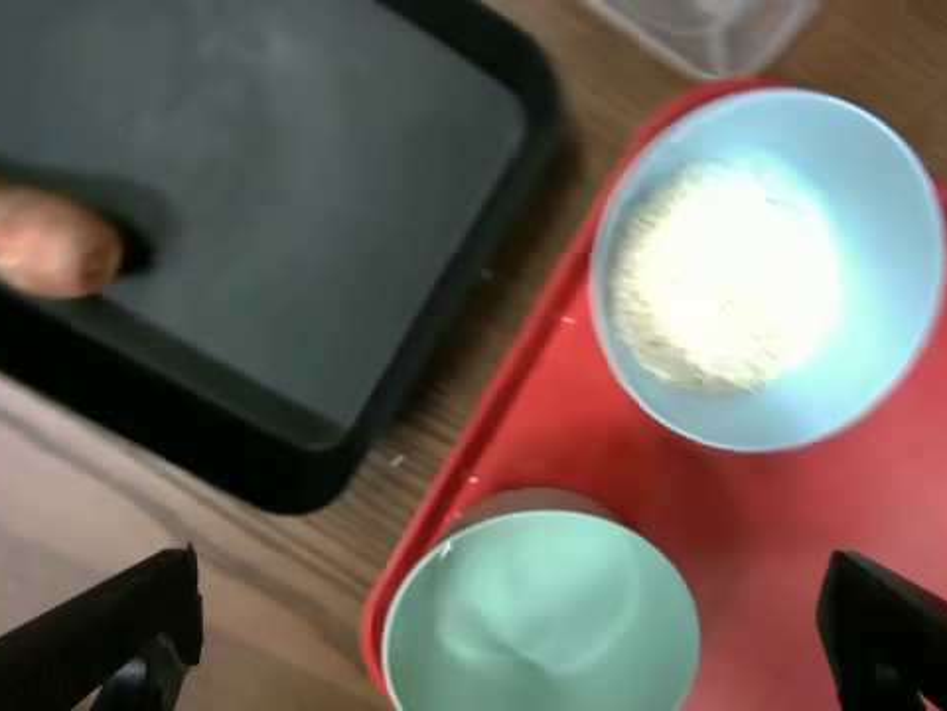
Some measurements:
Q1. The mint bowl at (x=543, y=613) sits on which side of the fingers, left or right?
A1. right

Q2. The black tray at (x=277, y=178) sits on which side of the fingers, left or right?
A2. left

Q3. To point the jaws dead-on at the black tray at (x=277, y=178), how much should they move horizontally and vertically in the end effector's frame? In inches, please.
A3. left: 3.5, up: 1.1

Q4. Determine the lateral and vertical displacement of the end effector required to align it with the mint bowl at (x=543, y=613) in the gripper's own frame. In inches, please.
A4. right: 0.5, down: 6.2

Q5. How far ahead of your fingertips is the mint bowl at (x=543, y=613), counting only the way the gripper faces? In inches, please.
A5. 5.4

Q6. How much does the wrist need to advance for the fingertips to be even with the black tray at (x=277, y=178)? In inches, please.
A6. 6.9

